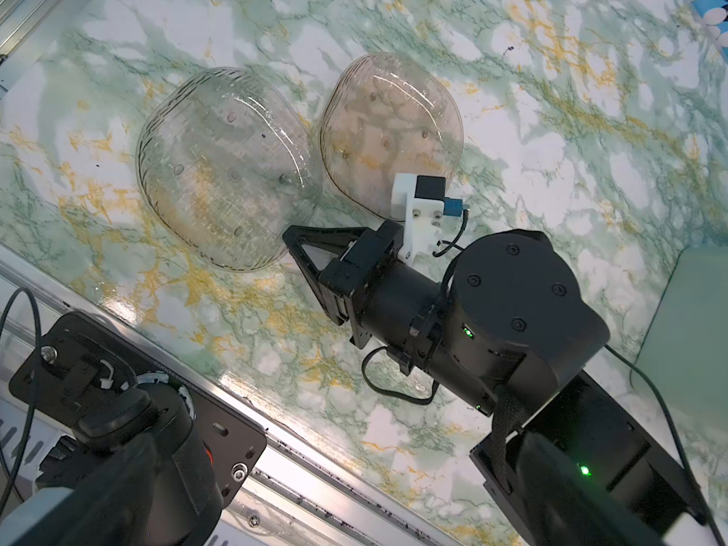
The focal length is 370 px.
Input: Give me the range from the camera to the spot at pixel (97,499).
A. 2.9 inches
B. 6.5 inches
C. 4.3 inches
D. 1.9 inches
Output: A
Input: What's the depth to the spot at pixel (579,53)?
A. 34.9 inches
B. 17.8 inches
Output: B
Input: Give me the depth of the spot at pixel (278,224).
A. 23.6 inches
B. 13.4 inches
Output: B
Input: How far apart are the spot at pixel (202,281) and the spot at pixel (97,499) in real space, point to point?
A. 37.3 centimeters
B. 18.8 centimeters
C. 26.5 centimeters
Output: C
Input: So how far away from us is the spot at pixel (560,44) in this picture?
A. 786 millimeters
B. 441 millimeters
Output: B
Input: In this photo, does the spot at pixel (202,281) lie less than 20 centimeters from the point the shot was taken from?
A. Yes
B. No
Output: B
